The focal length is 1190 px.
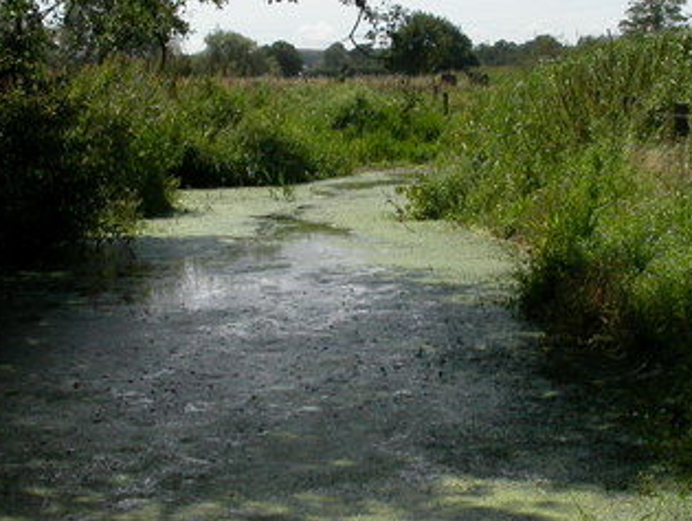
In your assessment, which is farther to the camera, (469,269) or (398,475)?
(469,269)

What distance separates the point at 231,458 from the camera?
4177mm

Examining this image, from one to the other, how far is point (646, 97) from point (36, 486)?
19.2 ft

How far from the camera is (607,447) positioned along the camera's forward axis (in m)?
4.30

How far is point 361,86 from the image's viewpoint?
20.7 meters

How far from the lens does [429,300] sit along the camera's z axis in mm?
6897

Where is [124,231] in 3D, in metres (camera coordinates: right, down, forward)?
(-1.62, -0.21, 8.87)

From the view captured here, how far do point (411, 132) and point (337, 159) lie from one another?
3.11 metres

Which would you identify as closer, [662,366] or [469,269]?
[662,366]

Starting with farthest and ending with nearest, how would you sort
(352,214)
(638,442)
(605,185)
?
(352,214), (605,185), (638,442)

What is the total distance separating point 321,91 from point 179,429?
16.6 meters

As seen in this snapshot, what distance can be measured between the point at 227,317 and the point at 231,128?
27.3 ft

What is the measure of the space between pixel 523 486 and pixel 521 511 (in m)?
0.22

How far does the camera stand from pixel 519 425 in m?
4.58

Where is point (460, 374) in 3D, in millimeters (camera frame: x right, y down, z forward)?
(508, 506, 5292)

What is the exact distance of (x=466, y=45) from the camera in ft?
155

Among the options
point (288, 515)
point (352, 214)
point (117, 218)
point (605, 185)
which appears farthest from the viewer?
point (352, 214)

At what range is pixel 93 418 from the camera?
4.65 m

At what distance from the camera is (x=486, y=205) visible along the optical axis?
973 cm

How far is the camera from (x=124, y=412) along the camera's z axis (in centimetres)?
473

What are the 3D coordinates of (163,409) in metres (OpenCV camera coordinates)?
(-0.71, 0.58, 4.76)

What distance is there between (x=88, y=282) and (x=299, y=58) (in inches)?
1804
